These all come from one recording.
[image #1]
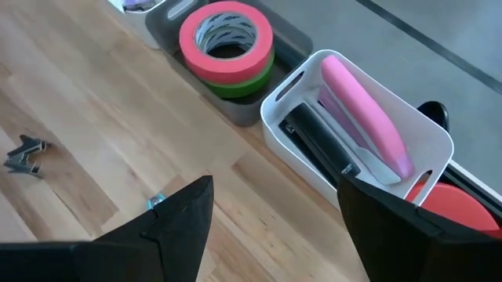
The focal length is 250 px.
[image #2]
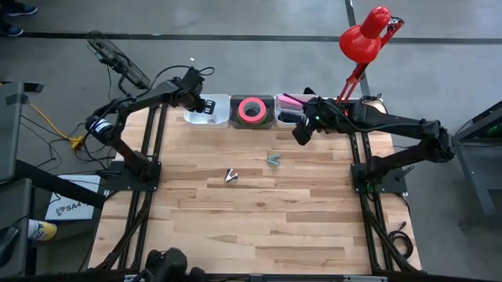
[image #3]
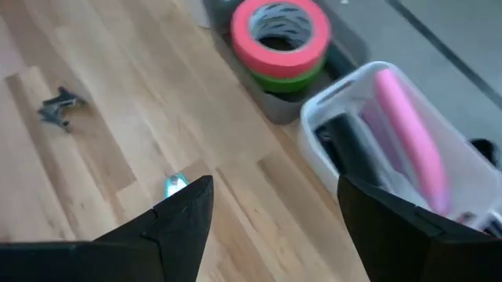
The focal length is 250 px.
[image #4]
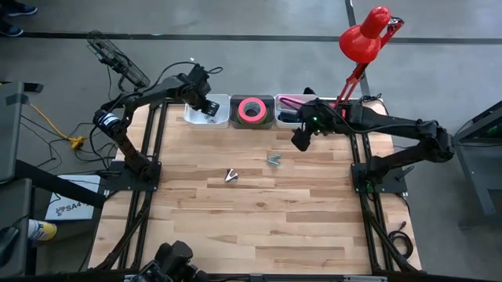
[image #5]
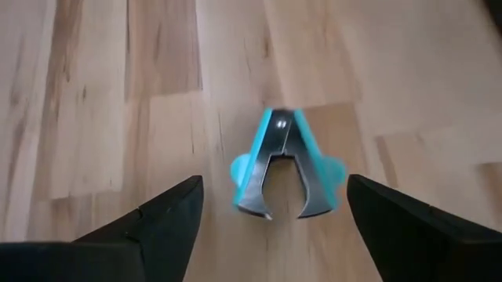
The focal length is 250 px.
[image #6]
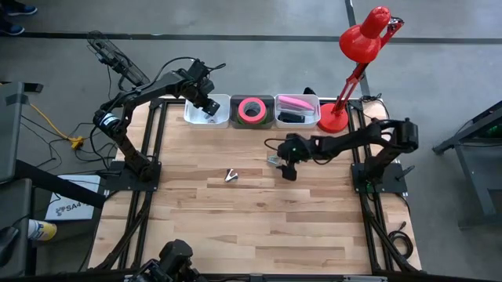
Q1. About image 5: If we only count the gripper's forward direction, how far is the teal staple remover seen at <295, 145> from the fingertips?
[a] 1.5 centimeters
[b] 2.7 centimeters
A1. a

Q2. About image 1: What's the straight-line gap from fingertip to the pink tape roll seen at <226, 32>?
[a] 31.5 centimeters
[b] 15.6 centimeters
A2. a

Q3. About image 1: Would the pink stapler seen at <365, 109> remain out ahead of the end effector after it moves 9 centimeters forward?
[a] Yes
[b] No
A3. a

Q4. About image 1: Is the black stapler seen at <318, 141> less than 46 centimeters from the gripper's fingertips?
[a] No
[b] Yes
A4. b

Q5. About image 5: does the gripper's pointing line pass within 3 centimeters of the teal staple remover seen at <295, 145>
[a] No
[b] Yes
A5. b

